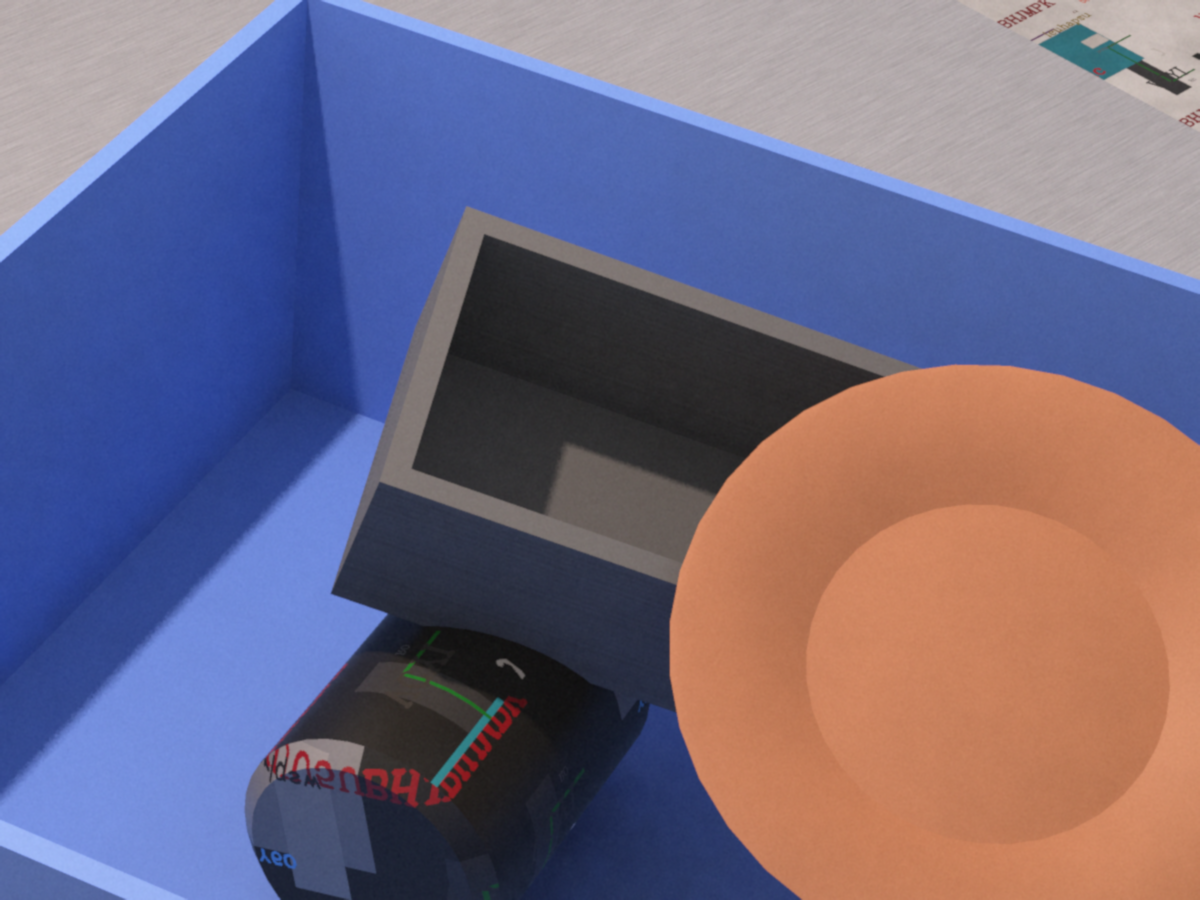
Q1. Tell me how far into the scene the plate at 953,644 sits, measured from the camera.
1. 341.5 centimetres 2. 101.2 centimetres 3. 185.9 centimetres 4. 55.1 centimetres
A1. 2.

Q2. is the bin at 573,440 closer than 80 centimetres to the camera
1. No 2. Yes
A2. 1.

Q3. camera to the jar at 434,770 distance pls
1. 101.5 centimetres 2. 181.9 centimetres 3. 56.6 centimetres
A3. 1.

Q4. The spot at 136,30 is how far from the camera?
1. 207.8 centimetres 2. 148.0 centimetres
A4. 2.

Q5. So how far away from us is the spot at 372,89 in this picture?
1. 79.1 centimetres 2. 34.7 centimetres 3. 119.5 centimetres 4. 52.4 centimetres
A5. 3.

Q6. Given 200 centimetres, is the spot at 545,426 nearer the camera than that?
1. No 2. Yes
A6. 2.

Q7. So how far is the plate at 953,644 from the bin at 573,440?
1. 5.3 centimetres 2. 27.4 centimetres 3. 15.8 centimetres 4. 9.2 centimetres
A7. 3.

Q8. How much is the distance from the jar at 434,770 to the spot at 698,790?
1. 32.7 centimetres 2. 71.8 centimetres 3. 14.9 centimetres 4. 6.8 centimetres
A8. 3.

